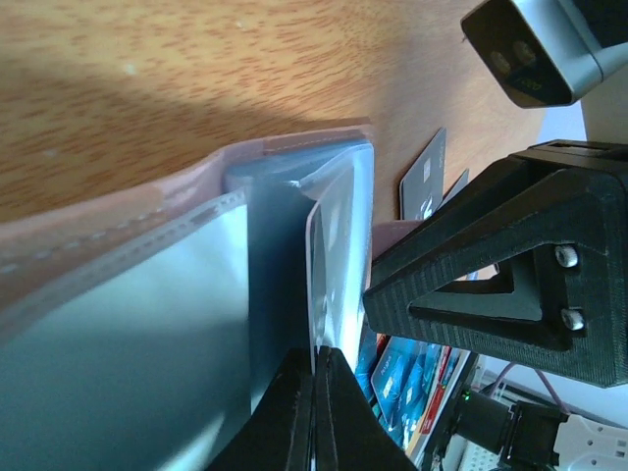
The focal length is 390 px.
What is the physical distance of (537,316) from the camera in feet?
0.459

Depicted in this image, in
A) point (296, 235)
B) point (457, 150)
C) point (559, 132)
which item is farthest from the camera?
point (559, 132)

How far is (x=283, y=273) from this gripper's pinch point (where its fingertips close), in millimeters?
25

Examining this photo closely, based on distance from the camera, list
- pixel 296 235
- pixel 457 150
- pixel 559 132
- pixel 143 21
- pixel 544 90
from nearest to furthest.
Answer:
1. pixel 143 21
2. pixel 296 235
3. pixel 544 90
4. pixel 457 150
5. pixel 559 132

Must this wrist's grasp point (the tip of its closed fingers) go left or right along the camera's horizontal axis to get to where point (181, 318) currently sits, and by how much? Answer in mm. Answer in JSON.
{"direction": "left", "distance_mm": 25}

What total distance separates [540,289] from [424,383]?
0.192 meters

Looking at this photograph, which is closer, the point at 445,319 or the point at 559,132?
the point at 445,319

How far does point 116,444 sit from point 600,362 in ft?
0.425

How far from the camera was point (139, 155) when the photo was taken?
0.221 feet

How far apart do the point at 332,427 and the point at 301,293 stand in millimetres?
41

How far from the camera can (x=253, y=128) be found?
88 mm

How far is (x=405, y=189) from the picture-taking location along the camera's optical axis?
171mm

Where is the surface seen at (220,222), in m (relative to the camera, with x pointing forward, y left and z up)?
(0.078, 0.018, 0.002)

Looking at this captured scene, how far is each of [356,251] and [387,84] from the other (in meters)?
0.060

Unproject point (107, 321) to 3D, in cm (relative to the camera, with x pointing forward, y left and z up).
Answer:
(6.1, 3.2, -1.4)

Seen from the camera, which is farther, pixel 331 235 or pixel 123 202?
pixel 331 235

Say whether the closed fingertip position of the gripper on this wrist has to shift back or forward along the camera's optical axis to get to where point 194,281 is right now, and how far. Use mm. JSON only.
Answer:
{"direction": "back", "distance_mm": 21}

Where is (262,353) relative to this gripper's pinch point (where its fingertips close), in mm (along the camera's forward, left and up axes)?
(1, 13, 4)

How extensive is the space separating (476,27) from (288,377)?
0.435ft

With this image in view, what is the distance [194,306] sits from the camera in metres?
0.075

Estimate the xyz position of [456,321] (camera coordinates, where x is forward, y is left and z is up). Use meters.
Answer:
(0.130, -0.050, -0.030)

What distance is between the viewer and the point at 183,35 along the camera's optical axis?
68 mm

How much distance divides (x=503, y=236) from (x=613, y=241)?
27 mm

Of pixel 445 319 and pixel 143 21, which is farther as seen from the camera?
pixel 445 319

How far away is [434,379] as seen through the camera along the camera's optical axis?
1.146 feet

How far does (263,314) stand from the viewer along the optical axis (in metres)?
0.093

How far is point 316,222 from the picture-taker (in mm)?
96
